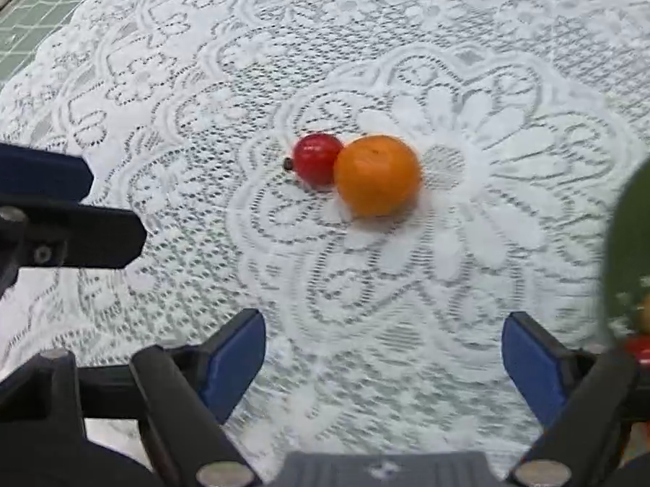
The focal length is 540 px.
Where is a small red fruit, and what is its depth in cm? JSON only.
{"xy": [314, 154], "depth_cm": 31.6}
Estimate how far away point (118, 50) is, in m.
0.458
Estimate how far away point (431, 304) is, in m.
0.273
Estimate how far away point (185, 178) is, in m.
0.343
